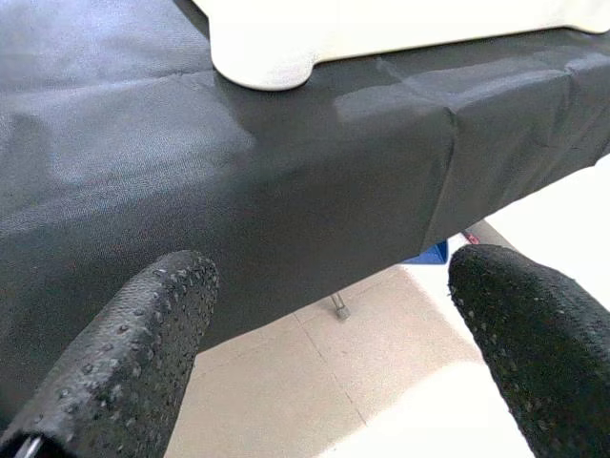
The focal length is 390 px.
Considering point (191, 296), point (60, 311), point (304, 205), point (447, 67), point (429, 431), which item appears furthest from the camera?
point (429, 431)

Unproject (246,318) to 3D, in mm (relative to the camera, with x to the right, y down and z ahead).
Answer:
(-37, 57, 236)

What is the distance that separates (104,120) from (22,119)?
0.119 feet

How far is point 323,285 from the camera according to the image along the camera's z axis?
264 millimetres

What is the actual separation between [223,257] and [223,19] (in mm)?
133

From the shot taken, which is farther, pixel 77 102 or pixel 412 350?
pixel 412 350

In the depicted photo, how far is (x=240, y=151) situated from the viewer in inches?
7.81

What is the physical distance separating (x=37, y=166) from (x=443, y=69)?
26.8cm

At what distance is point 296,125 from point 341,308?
726 millimetres

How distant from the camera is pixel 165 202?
175 mm

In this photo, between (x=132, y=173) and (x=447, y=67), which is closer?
(x=132, y=173)

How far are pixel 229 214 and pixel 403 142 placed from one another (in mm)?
120

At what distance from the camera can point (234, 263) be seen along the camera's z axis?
207 mm

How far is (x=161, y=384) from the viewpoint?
0.067m

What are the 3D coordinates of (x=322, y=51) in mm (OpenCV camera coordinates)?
(10, -115, 255)

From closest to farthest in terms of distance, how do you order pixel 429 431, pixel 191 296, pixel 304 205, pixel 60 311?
1. pixel 191 296
2. pixel 60 311
3. pixel 304 205
4. pixel 429 431

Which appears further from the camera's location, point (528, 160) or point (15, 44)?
point (528, 160)

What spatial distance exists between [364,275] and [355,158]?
99 mm

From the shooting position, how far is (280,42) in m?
0.217

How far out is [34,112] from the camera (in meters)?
0.190

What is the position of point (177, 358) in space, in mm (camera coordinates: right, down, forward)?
(-25, 26, 74)

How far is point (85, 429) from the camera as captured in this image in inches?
2.02

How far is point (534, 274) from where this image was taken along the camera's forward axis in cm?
7.6
